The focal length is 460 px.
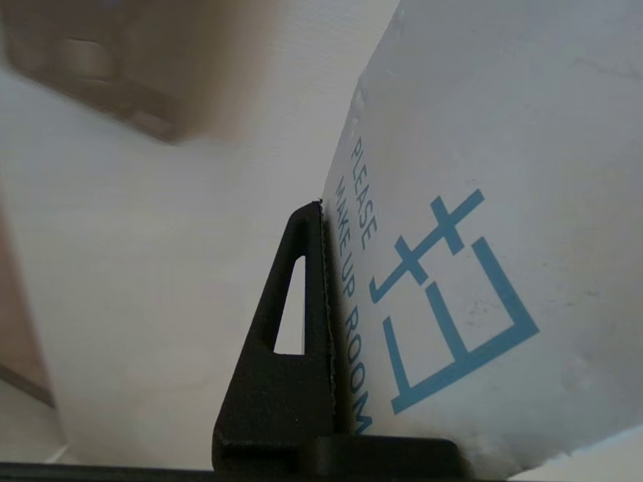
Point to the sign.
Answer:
(474, 201)

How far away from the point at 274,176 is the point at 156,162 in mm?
59

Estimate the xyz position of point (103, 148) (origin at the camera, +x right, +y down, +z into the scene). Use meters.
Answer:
(-0.103, -0.044, 0.208)

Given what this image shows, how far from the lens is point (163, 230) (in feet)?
0.788

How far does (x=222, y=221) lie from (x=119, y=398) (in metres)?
0.368

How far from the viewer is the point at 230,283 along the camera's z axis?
0.257 meters

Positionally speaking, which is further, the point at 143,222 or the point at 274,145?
the point at 143,222

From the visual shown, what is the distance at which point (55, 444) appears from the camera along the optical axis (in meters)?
0.822

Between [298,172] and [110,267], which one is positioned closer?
[298,172]

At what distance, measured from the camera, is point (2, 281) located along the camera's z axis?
1.749 feet

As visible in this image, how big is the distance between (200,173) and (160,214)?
45mm

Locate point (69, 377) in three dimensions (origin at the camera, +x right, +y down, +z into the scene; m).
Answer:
(-0.278, 0.151, 0.484)

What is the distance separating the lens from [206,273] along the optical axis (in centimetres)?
25.7

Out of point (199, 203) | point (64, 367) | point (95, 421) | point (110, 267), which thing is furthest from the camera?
point (95, 421)

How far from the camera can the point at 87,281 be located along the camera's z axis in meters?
0.309

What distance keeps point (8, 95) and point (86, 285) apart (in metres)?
0.150

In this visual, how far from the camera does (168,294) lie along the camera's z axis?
0.946 ft

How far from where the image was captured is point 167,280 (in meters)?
0.275
